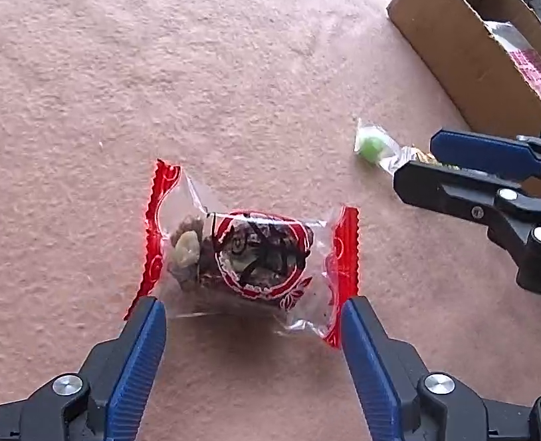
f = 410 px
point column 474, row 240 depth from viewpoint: 0.226 m
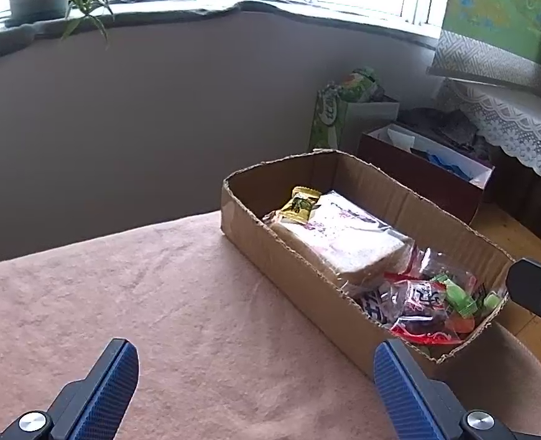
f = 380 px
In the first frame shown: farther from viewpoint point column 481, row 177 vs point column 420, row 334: point column 420, row 334
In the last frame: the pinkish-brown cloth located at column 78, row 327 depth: 0.274 m
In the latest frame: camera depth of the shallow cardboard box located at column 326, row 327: 0.291 m
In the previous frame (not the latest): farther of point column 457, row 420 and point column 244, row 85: point column 244, row 85
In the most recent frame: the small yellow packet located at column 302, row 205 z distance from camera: 0.351 m
